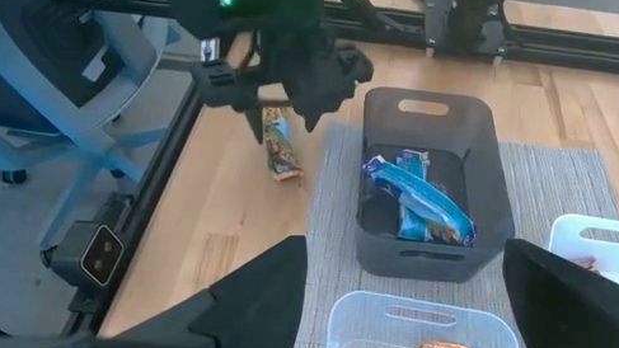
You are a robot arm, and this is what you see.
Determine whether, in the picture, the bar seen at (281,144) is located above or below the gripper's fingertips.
above
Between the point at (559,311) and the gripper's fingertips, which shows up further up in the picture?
the gripper's fingertips
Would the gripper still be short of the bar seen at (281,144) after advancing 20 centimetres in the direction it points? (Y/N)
Y
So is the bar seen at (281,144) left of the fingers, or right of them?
left
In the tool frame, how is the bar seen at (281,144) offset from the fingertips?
left by 11.0 centimetres, down by 6.2 centimetres and forward by 38.2 centimetres
